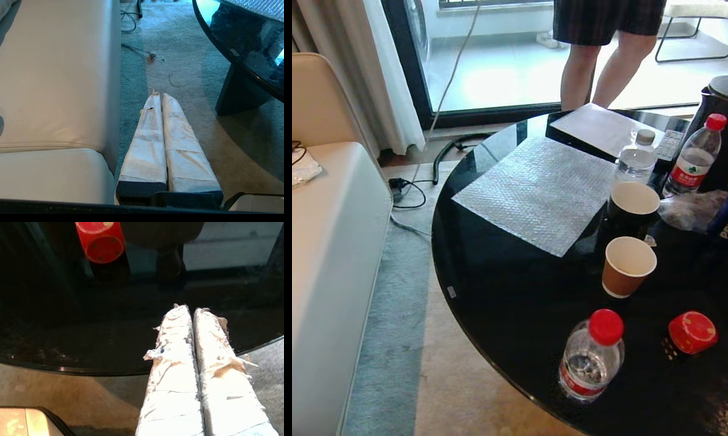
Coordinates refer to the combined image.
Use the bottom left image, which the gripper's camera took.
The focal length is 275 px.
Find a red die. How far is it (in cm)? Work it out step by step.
Position in the image: (99, 234)
Edge pixels: (79, 240), (121, 227)
Span in the image = √((121 - 79)² + (240 - 227)²) = 44 px
Actual span ≈ 4.7 cm
Depth = focal length × actual span / span in the image = 275 × 4.7 / 44 = 29.4 cm
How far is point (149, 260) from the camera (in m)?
0.34
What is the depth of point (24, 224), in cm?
36.6
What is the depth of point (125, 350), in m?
0.29
